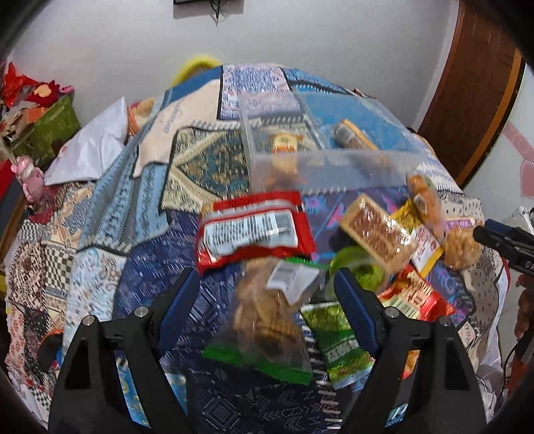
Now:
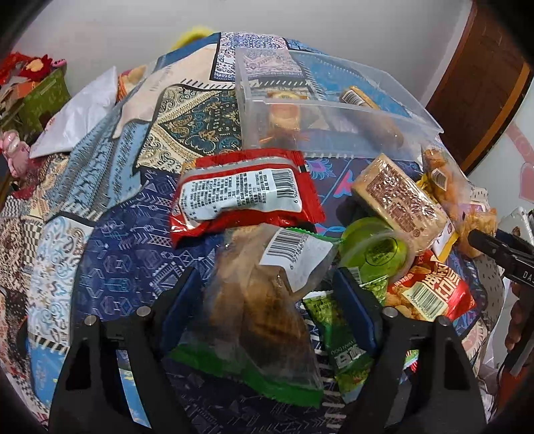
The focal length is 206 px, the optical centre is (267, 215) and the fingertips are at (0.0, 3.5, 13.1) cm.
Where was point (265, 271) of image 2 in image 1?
[270, 292]
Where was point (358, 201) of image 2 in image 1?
[344, 234]
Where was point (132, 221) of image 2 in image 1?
[164, 255]
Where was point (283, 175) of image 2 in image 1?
[283, 217]
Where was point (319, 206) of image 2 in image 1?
[313, 239]
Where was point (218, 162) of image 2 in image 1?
[231, 205]
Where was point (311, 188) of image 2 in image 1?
[307, 225]
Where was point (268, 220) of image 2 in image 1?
[272, 254]
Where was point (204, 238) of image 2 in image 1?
[224, 268]
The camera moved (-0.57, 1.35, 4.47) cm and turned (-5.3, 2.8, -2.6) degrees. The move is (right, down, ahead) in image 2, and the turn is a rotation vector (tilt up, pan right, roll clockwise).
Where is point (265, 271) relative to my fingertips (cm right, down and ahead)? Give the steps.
Match in image 1: (270, 292)
Lens distortion: small
Without the rotation = (270, 292) rotated by (5.3, -2.8, 2.6) degrees = (257, 271)
Disparity in x = 257 - 265 = -8 px, too small to triangulate
Depth by eye: about 8.9 cm
Right of the camera = (x - centre x) * depth / focal length = (265 - 267) * 8.9 / 206 = -0.1 cm
Down from the camera = (y - centre y) * depth / focal length = (271 - 215) * 8.9 / 206 = 2.4 cm
Offset = (right, down, depth) - fingertips = (-0.1, 2.4, 8.9) - (0.0, 3.5, 13.1) = (-0.1, -1.1, -4.2) cm
Between the fingers? no
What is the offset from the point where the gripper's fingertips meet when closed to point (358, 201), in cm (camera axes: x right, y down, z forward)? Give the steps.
Match in image 1: (344, 234)
Lens distortion: too large to triangulate
Depth by eye: about 14.3 cm
Right of the camera: about 6.8 cm
Down from the camera: about -1.0 cm
Offset = (right, down, depth) - fingertips = (6.8, -1.0, 14.3) - (0.0, 3.5, 13.1) = (6.8, -4.5, 1.2) cm
Between the fingers? no
